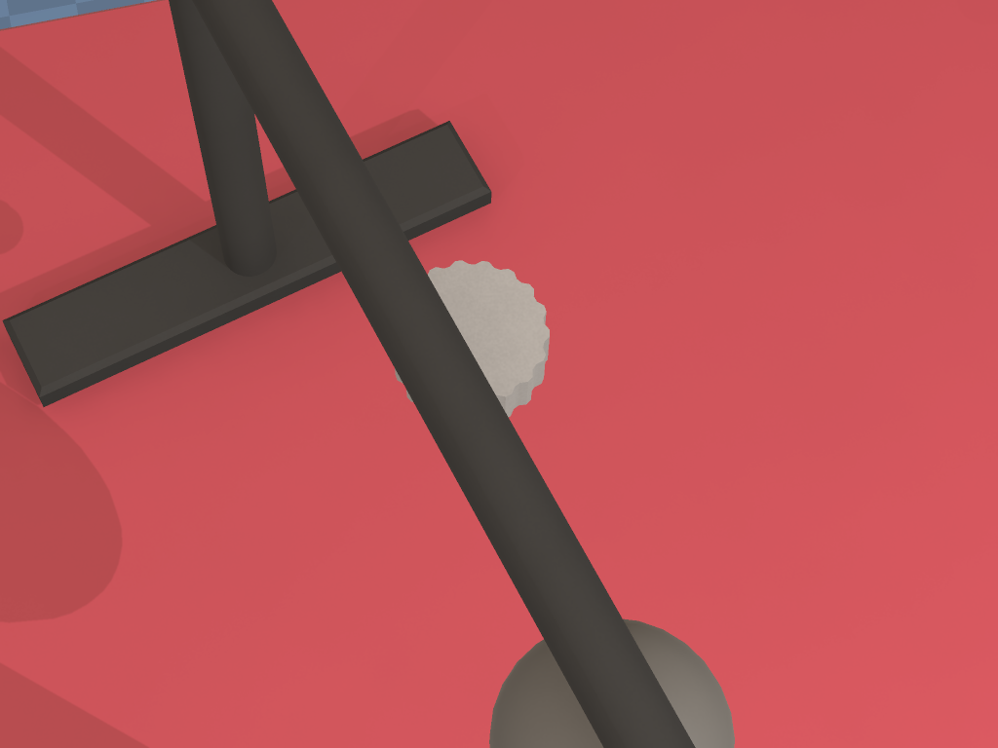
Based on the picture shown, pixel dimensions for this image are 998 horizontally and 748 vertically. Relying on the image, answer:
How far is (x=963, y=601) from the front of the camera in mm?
708

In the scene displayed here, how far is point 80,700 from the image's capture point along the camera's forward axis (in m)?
0.692

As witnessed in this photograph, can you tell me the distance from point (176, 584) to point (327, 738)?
68 millimetres

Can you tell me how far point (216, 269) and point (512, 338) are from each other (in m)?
0.206

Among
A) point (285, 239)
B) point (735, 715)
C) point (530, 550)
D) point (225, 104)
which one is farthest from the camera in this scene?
point (285, 239)

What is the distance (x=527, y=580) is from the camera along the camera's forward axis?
0.497m

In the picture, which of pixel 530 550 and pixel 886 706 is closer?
pixel 530 550

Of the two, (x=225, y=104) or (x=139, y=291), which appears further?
(x=139, y=291)

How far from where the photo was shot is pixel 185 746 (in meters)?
0.687

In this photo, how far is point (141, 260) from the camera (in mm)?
738

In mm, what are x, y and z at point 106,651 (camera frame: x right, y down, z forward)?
(-119, 84, 698)

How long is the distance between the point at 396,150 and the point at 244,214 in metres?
0.077

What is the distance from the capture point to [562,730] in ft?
1.665

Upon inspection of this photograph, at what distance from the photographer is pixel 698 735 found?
511 mm

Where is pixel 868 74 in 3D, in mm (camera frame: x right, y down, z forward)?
(126, -102, 783)

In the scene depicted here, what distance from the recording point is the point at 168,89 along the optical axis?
0.777 meters

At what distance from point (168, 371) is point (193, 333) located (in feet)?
0.048

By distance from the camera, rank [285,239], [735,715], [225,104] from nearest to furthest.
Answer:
[225,104]
[735,715]
[285,239]

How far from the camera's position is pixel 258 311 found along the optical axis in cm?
74.4

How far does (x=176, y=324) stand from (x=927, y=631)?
25.3 cm

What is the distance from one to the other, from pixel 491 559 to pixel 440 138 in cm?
14.4

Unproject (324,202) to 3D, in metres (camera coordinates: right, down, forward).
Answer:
(-0.041, -0.040, 0.532)
